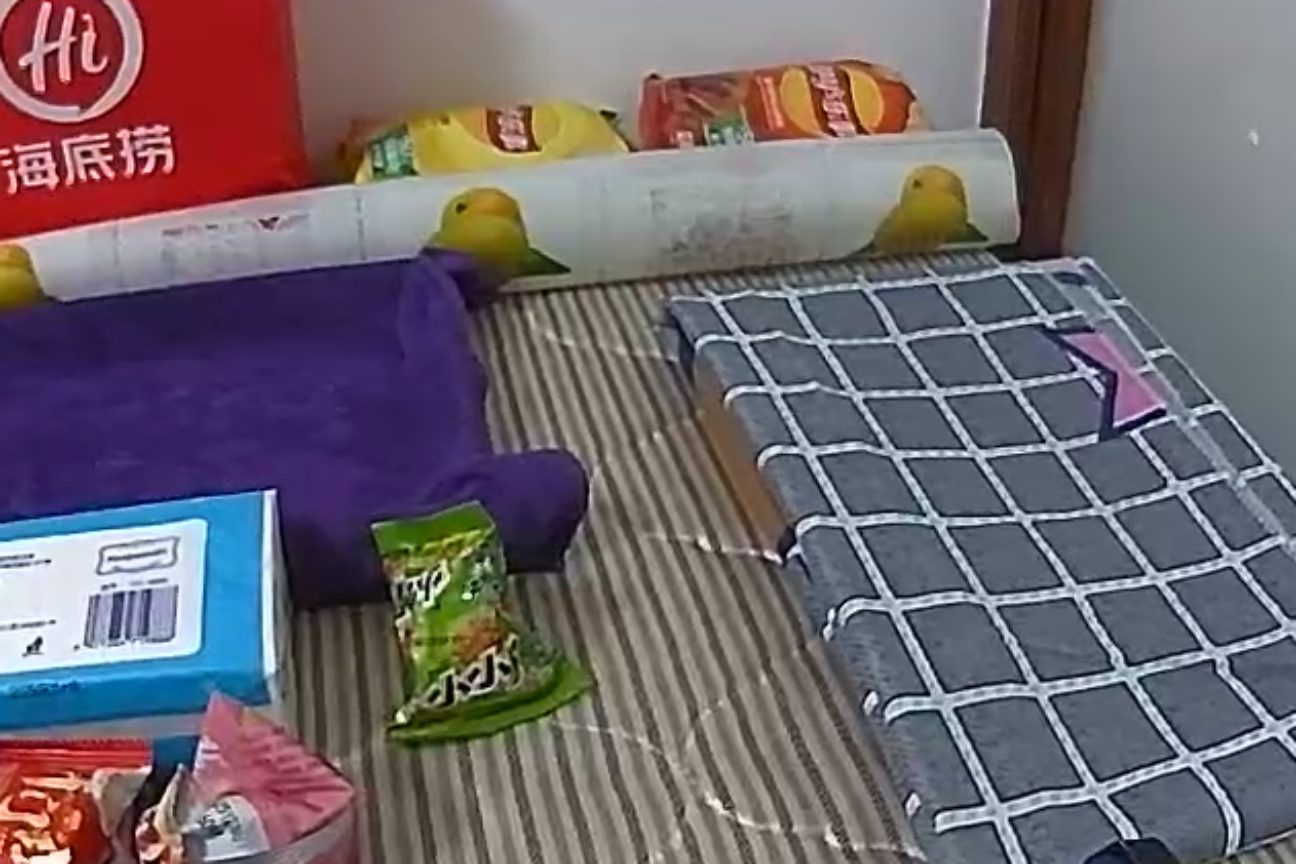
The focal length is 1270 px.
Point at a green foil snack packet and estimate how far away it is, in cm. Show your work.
Position in the image: (469, 629)
Opposite edges: (445, 510), (494, 735)
Apparent size = √((494 − 445)² + (735 − 510)²) = 230 px
Real size ≈ 7.8 cm
Depth = focal length × real size ÷ apparent size = 1270 × 7.8 ÷ 230 = 43.1 cm
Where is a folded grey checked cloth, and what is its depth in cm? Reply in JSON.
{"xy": [1060, 542], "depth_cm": 44.5}
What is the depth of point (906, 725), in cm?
36.8
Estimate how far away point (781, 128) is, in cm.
71.6
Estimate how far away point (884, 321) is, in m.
0.563
